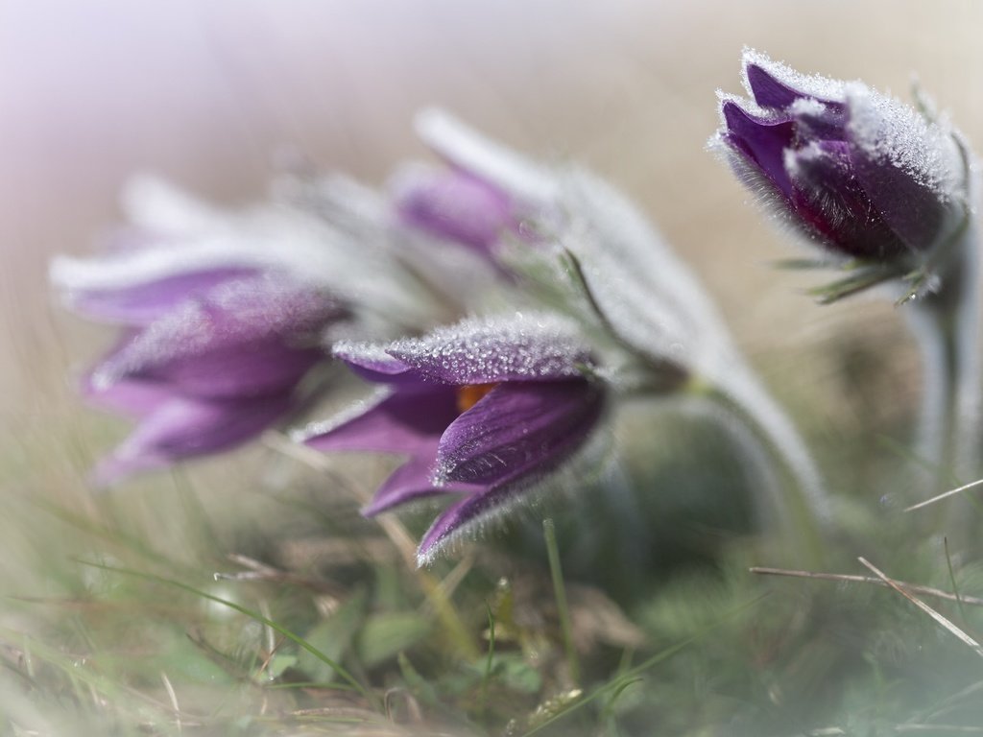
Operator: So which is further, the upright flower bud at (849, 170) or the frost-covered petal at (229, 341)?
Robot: the frost-covered petal
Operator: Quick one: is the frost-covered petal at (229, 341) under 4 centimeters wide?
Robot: yes
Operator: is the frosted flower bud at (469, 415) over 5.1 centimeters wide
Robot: no
